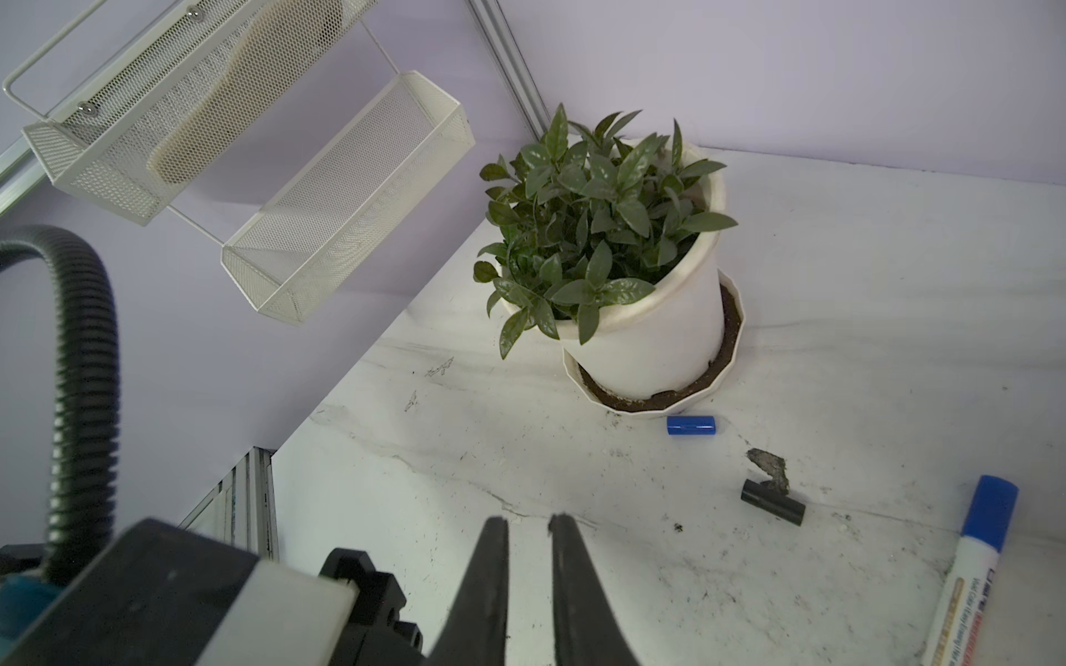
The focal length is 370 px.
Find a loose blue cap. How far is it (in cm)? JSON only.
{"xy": [690, 425], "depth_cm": 28.9}
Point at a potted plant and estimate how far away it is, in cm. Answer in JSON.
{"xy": [606, 231], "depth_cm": 21.0}
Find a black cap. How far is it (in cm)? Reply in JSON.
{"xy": [773, 503], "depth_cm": 24.0}
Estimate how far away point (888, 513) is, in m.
0.219
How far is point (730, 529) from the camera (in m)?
0.253
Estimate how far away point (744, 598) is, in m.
0.232
